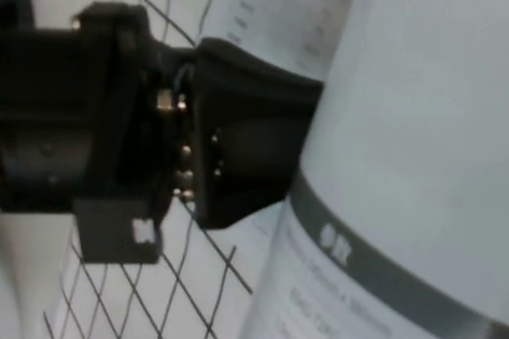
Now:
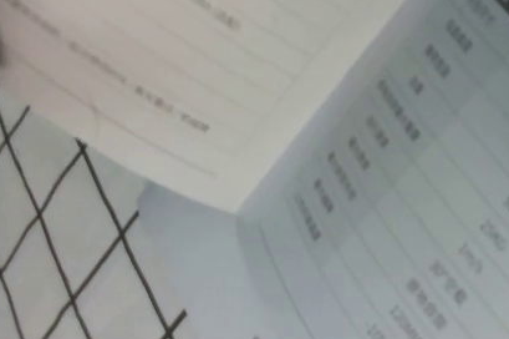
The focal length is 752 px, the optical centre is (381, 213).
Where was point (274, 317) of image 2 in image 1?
out of view
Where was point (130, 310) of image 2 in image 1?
out of view
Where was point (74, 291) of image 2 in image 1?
out of view
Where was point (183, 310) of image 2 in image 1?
out of view
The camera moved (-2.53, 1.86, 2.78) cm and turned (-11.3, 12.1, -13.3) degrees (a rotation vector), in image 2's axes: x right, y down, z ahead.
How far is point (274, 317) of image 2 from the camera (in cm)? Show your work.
Same point in image 1: out of view, so can't triangulate
Depth ≈ 24.3 cm
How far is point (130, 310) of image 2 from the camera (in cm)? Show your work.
Same point in image 1: out of view, so can't triangulate
Depth ≈ 29.4 cm
